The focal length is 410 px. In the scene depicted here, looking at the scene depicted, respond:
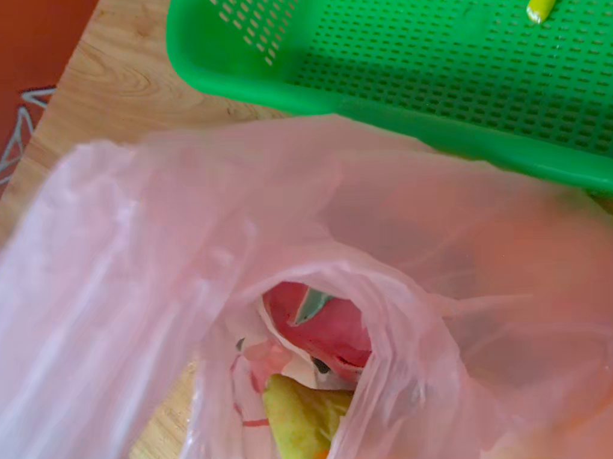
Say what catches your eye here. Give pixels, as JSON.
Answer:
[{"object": "plastic bag", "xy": [582, 322]}]

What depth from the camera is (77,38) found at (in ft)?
2.015

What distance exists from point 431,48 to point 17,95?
529 millimetres

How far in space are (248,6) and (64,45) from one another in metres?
0.369

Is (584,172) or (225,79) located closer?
(584,172)

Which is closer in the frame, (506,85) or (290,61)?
(506,85)

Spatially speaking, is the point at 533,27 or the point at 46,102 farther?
the point at 46,102

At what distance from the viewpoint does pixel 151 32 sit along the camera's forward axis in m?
0.503

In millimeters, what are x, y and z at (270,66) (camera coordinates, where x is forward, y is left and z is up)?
(374, 28, 130)

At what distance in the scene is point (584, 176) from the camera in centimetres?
15.6

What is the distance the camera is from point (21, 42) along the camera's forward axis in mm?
572

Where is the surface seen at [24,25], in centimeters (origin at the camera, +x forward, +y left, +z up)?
(56.9, 33.3, 22.7)

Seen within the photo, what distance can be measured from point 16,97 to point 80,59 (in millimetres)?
100

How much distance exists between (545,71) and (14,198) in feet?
1.900

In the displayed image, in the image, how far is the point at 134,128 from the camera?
0.472 m

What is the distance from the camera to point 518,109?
0.267 metres

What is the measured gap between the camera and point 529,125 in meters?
0.260

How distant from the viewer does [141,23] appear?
1.698 ft
